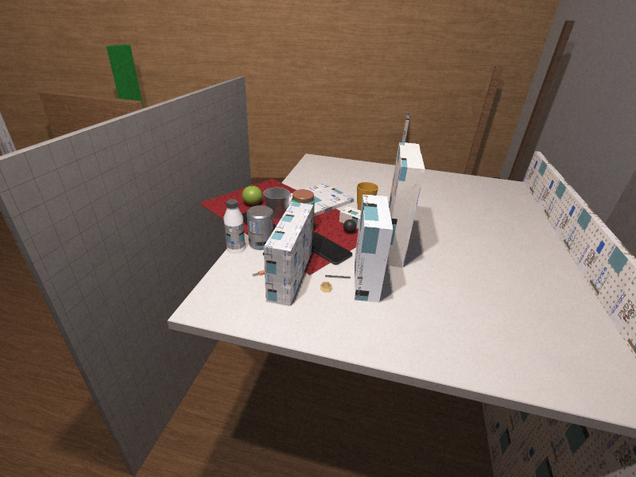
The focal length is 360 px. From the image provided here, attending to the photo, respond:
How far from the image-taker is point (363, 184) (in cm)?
124.6

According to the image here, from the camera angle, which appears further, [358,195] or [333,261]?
[358,195]

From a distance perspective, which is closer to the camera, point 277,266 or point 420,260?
point 277,266

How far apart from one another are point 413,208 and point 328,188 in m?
0.54

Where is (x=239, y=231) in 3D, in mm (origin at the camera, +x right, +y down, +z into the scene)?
(-216, -19, 981)

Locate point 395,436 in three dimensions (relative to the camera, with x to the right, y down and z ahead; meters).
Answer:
(0.323, 0.826, 1.479)

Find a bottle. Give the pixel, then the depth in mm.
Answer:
(234, 227), 966 mm

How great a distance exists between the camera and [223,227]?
5.536 feet

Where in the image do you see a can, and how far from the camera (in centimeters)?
(259,225), 98.8 centimeters

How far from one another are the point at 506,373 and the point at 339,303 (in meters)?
0.38

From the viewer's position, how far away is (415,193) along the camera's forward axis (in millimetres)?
875

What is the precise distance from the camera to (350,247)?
1.07 meters

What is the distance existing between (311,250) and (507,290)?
0.54 meters

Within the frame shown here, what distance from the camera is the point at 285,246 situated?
0.77 metres

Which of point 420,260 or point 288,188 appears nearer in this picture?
point 420,260

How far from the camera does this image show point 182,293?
142.0 cm

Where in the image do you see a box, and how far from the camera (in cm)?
(404, 199), 88.9 cm

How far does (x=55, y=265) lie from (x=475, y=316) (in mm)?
1002

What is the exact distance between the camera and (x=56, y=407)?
151.5cm

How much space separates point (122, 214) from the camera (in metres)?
1.02

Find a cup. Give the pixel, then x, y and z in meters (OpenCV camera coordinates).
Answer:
(277, 203), at (-0.132, -0.112, 1.148)
